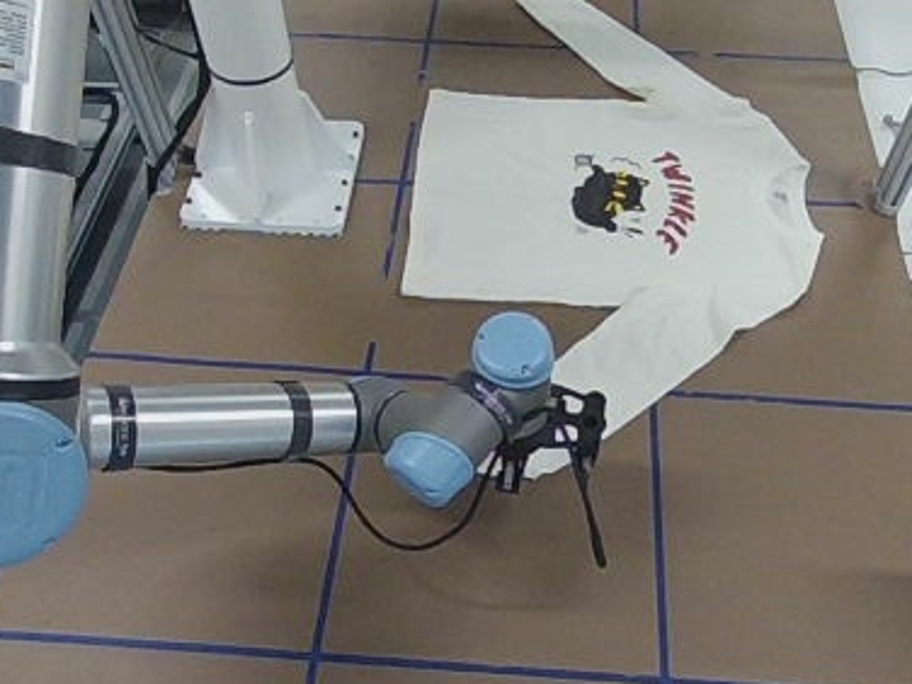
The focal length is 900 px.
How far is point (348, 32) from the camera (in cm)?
173.2
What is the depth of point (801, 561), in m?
1.096
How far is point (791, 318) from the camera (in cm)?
131.8
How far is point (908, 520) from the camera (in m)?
1.127
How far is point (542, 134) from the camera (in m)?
1.562
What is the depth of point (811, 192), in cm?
148.2
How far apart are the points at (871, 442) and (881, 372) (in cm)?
12.6
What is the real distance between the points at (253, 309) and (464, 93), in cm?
60.5
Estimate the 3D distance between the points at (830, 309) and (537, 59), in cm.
75.3
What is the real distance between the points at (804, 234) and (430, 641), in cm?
87.1
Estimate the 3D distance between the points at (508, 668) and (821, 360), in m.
0.634
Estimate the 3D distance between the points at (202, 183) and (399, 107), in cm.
37.6
